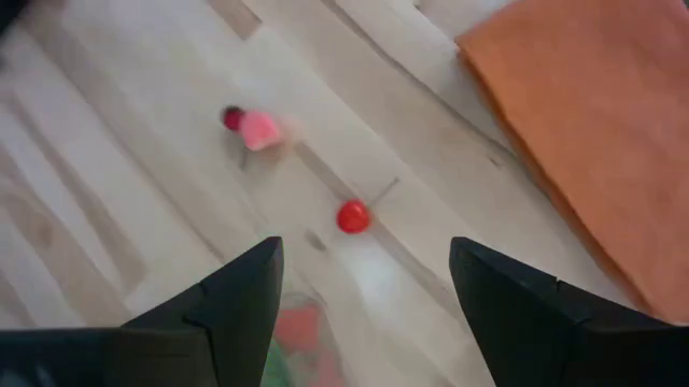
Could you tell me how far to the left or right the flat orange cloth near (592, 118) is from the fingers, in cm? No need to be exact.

right by 15 cm

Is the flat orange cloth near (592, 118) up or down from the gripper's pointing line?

up

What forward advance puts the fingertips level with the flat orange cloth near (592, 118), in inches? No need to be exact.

approx. 5 in

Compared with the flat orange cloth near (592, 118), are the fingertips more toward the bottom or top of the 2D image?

bottom

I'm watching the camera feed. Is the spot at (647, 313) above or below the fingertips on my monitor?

below

